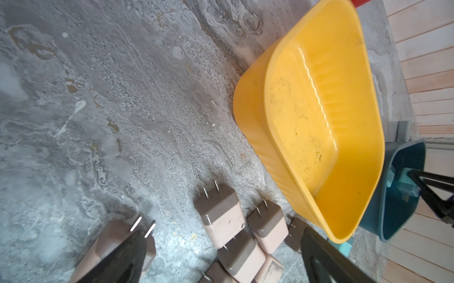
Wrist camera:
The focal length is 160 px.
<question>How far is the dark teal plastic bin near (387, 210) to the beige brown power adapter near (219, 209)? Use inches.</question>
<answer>16.4 inches.</answer>
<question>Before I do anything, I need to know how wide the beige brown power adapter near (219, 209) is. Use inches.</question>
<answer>1.5 inches.</answer>
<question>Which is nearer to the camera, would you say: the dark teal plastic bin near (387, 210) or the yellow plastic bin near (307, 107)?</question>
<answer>The yellow plastic bin.</answer>
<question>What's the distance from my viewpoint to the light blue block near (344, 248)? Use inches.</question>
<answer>11.3 inches.</answer>
